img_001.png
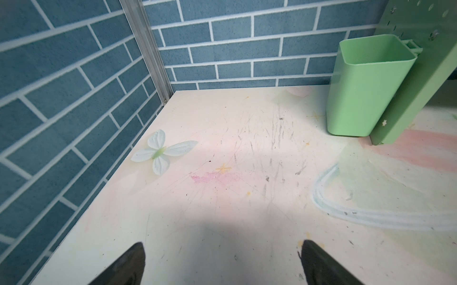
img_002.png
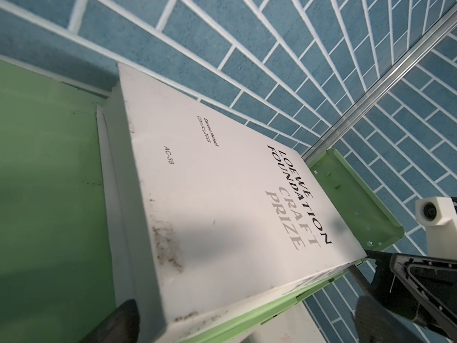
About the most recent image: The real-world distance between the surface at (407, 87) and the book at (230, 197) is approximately 671 mm.
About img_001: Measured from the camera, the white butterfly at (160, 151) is 298 mm away.
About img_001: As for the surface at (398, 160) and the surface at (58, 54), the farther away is the surface at (58, 54).
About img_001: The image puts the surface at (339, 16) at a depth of 314 mm.
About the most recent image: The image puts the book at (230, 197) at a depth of 160 mm.
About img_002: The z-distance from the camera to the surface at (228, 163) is 189 mm.
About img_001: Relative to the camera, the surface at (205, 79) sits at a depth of 449 mm.
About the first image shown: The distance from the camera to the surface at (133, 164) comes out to 286 mm.
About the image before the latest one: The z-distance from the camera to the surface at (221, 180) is 237 mm.
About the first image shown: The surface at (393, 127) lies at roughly 205 mm from the camera.
